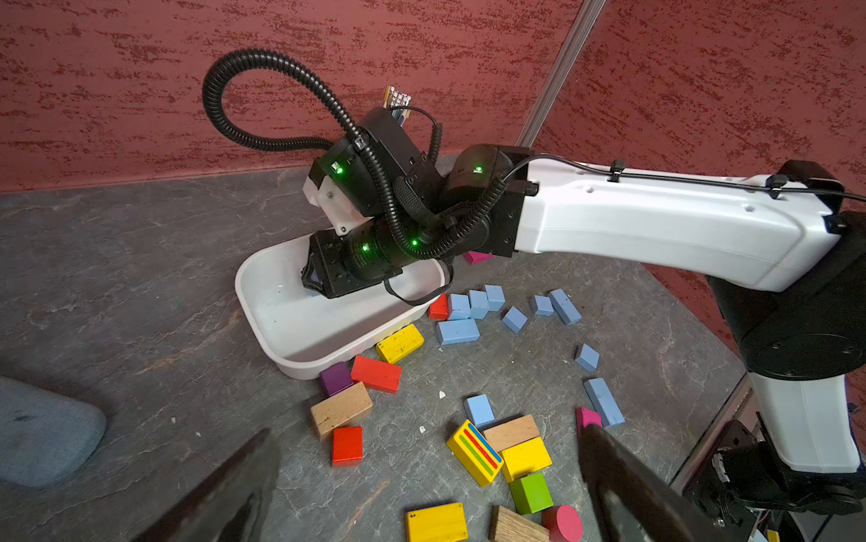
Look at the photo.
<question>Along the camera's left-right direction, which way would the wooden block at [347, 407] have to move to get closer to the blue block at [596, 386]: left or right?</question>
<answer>right</answer>
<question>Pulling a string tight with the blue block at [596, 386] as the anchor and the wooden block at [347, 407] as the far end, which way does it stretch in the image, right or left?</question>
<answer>left</answer>
